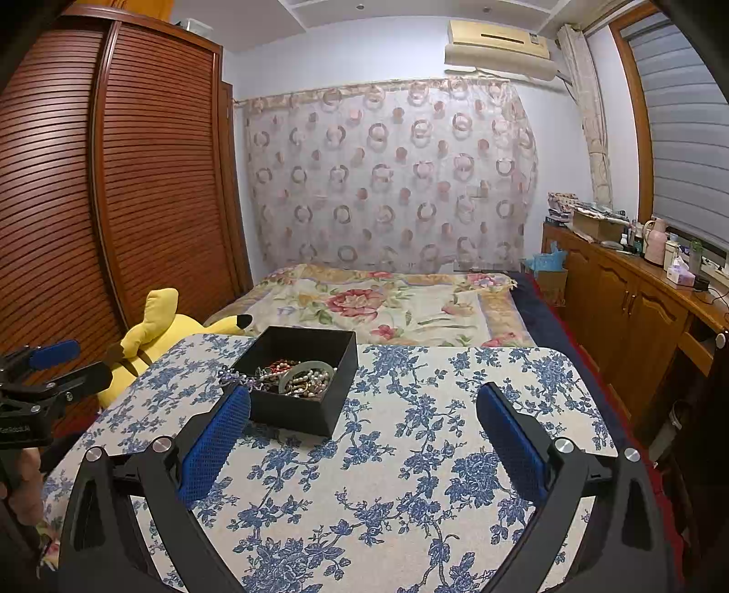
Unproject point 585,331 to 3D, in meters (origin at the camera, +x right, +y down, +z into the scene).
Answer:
(1.323, 0.139, 1.279)

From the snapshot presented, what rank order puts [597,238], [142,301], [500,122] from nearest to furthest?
[142,301] < [597,238] < [500,122]

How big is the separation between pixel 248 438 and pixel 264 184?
2282mm

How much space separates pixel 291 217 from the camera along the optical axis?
219.0 cm

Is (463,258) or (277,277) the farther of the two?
(463,258)

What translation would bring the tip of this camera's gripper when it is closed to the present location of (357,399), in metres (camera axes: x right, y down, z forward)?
(-0.007, 0.073, 0.196)

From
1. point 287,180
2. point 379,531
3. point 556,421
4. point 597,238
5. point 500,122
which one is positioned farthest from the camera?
point 287,180

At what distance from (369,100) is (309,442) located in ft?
7.324

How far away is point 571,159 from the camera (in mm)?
1543

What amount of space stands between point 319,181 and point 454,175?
3.422 feet

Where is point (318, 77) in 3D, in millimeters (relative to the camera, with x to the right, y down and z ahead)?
(-354, -1844, 1667)

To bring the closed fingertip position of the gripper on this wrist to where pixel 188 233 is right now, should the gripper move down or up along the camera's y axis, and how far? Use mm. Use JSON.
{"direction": "up", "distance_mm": 360}

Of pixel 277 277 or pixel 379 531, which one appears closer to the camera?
pixel 379 531

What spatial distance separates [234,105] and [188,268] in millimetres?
1817

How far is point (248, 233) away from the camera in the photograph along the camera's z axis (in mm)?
2228

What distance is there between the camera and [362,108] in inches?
68.45

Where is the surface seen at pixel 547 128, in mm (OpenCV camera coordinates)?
(1443, -1400, 1503)

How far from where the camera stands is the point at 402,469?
0.232 metres

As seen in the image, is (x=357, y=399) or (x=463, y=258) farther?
(x=463, y=258)

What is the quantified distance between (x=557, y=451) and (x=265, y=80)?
273.1 cm

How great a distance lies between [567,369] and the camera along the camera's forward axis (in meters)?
0.316

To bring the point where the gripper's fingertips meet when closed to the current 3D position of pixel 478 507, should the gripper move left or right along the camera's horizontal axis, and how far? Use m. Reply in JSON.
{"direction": "right", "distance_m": 0.098}

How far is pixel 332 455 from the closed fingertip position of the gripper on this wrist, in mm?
169

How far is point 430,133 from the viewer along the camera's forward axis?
1742 mm

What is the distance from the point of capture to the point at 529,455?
0.203 ft

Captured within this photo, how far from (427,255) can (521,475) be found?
2186mm

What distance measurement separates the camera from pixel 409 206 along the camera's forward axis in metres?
2.012
